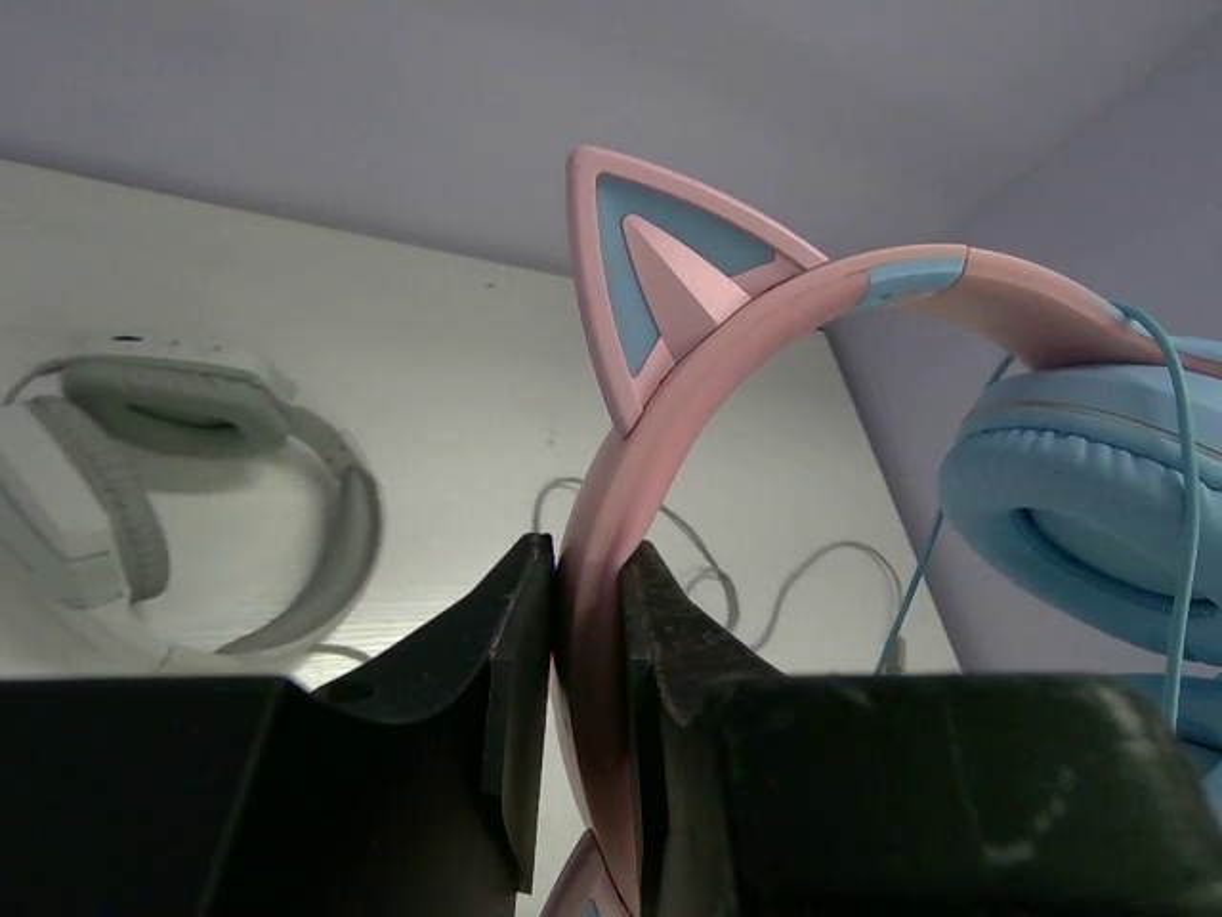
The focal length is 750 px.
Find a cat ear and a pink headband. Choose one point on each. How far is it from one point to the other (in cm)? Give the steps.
Cat ear: at (673, 256), depth ≈ 14.0 cm
Pink headband: at (718, 319), depth ≈ 14.0 cm
Offset across the image ≈ 1.5 cm
Depth offset = 14.0 - 14.0 = 0.0 cm
Straight-line distance = sqrt(offset across the image^2 + depth offset^2) = sqrt(1.5^2 + 0.0^2) = 1.5 cm
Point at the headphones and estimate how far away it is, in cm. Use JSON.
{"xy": [79, 520], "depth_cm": 34.4}
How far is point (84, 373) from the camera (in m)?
0.39
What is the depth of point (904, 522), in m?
0.88
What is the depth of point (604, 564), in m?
0.13
